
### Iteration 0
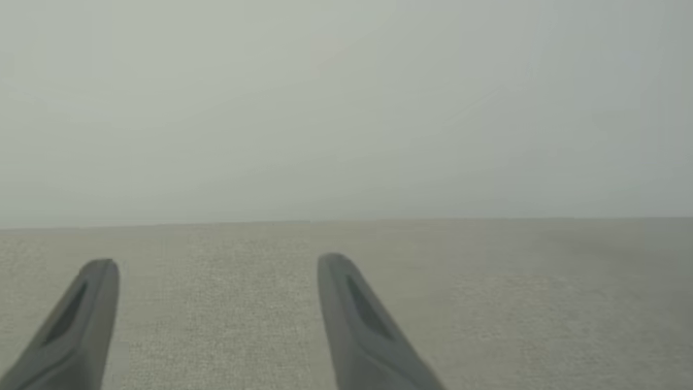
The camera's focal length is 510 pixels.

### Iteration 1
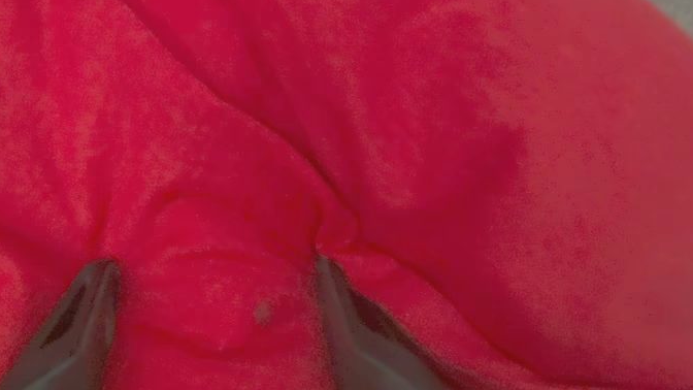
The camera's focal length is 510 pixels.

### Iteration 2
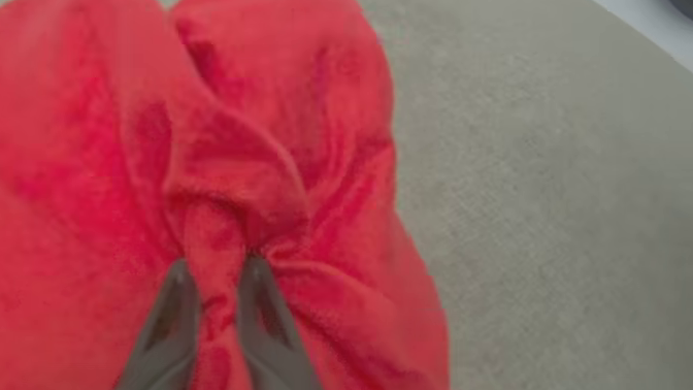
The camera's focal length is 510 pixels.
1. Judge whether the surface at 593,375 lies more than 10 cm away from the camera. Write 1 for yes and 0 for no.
1
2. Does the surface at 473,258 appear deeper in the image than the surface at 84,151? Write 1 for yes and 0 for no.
1
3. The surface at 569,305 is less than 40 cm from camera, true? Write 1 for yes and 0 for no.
1
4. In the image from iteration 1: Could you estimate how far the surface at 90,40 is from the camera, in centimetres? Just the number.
10.0
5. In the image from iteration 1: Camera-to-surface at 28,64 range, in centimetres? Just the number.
9.6
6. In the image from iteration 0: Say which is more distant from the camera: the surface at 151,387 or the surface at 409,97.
surface at 409,97
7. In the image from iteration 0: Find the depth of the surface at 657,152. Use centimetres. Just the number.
79.3
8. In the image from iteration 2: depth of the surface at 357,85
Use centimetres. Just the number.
11.6
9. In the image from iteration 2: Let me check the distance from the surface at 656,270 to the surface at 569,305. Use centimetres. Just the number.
6.4
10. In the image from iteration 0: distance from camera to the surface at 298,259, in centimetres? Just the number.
40.8
